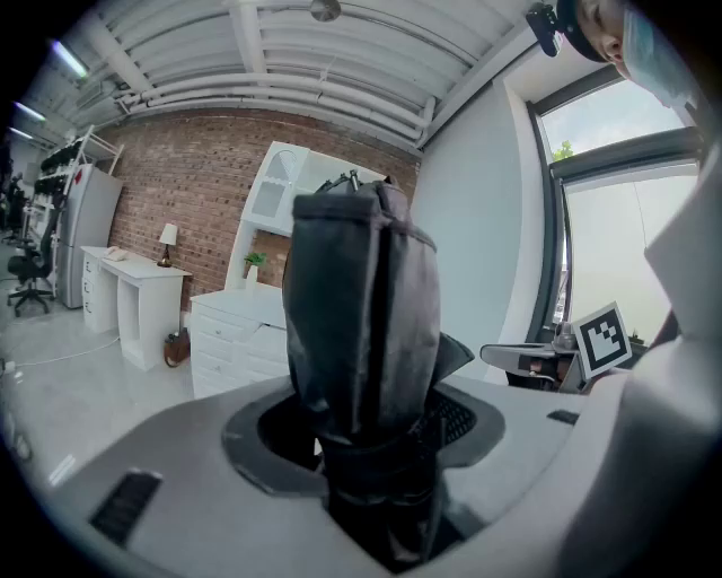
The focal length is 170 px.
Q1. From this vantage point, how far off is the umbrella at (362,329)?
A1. 6.2 centimeters

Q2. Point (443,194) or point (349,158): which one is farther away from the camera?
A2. Point (349,158)

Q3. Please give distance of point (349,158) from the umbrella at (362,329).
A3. 187.5 centimeters

